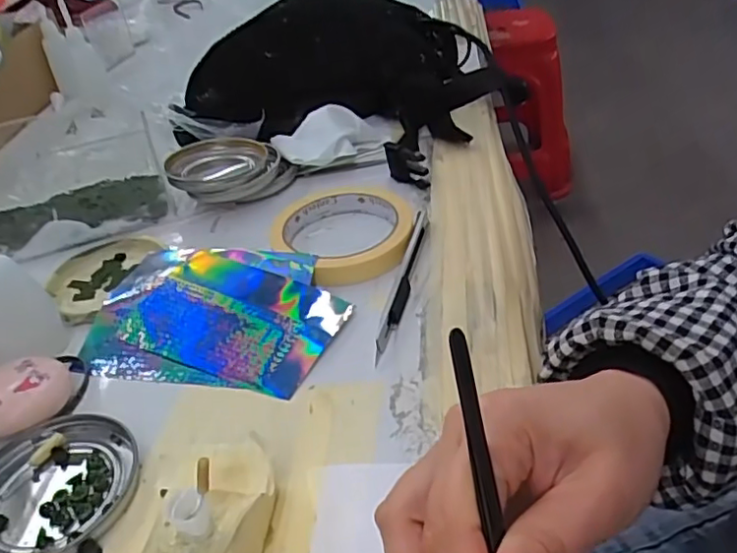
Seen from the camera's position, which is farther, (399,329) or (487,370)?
(399,329)

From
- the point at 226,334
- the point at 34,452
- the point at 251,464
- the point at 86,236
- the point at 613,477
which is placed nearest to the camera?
the point at 613,477

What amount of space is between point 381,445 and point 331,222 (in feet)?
0.684

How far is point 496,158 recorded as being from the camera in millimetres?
487

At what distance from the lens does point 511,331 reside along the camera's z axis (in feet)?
1.116

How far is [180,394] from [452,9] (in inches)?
28.07

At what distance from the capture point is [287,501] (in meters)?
0.275

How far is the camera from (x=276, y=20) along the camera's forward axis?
605mm

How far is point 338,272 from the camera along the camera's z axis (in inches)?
15.33

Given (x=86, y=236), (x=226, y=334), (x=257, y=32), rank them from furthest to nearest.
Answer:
(x=257, y=32) → (x=86, y=236) → (x=226, y=334)

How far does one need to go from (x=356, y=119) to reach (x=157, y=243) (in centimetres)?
21.1

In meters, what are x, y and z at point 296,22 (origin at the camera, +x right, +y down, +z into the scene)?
(-0.069, -0.245, 0.601)

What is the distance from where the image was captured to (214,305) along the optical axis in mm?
379

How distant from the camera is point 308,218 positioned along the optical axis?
45.7cm

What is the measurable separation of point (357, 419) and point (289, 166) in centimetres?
26.5

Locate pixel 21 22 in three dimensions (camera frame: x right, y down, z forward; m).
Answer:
(-0.385, -0.282, 0.710)

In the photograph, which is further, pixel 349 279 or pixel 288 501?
pixel 349 279

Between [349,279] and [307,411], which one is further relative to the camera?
[349,279]

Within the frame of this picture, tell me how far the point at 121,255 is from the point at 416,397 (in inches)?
10.04

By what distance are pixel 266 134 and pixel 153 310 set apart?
217 millimetres

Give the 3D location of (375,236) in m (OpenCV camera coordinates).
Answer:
(0.005, -0.029, 0.457)

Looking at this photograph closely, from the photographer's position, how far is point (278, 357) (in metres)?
0.344

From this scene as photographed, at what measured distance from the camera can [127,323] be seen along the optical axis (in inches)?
15.05
